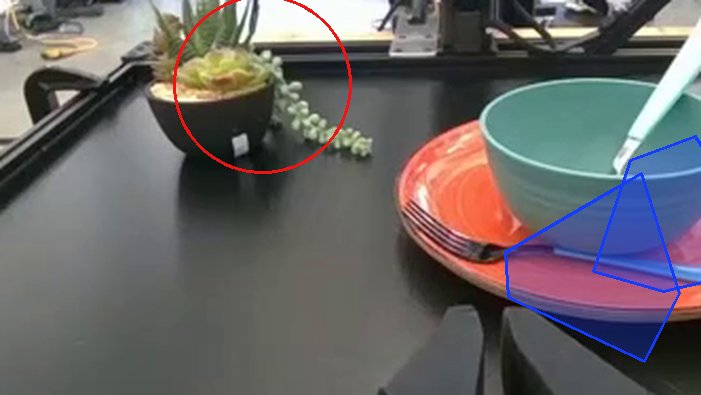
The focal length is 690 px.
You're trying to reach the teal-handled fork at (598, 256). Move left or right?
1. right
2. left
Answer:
1
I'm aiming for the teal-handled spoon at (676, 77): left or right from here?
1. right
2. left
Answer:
1
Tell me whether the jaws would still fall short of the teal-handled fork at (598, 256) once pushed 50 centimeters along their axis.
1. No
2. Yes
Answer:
1
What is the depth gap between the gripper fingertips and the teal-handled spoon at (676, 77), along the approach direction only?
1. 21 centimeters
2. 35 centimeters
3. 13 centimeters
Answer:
2
